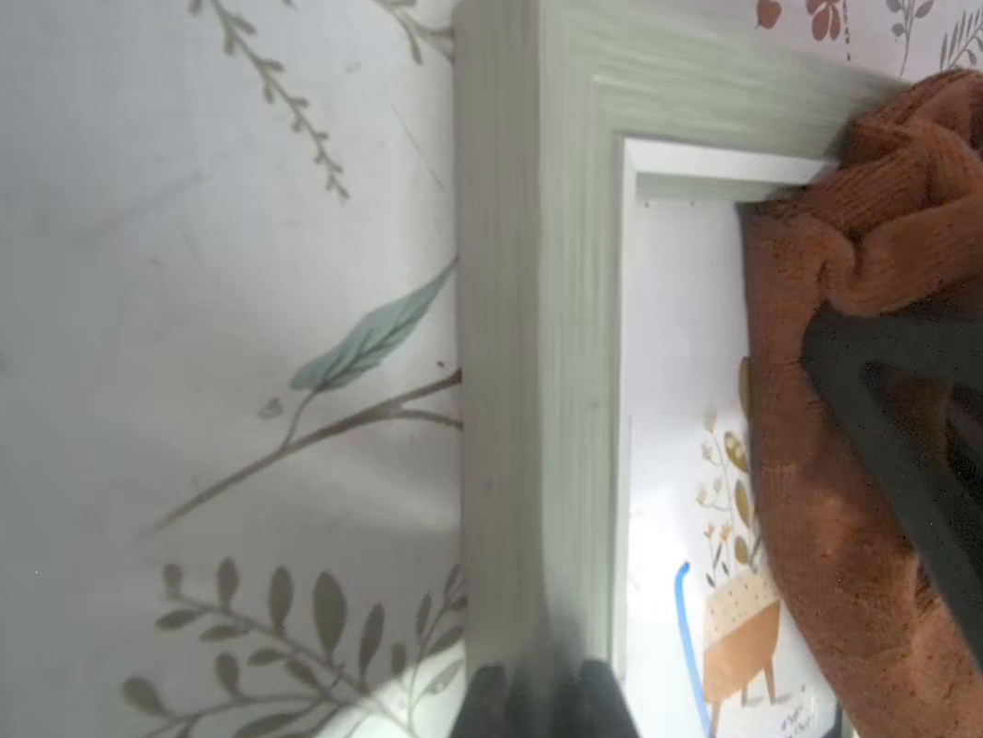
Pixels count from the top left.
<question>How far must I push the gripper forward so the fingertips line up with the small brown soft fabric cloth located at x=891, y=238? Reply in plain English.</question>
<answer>To be level with the small brown soft fabric cloth located at x=891, y=238, the gripper must still advance 51 mm.</answer>
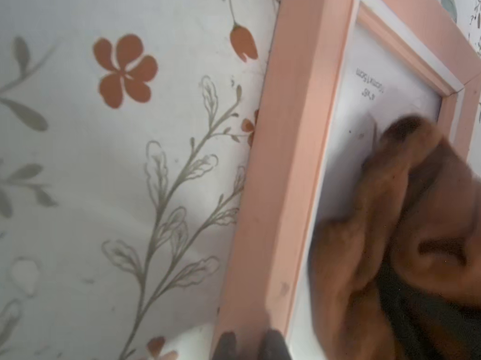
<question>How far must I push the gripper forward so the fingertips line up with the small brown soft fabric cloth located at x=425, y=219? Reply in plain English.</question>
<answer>To be level with the small brown soft fabric cloth located at x=425, y=219, the gripper must still advance 35 mm.</answer>
